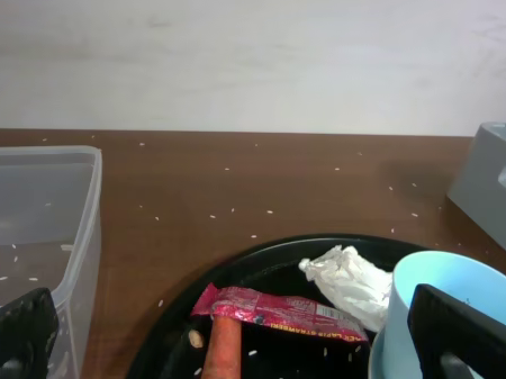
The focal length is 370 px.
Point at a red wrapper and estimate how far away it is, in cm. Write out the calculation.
Position in the image: (281, 309)
Edge pixels: (199, 298), (362, 326)
Apparent span = sqrt((362 - 199)**2 + (326 - 298)**2) = 165 px
Physical span ~ 12.2 cm
Distance from the camera = focal length * physical span / apparent span = 370 * 12.2 / 165 = 27.4 cm
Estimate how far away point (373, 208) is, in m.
0.455
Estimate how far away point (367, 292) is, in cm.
30.2
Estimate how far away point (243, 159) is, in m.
0.550
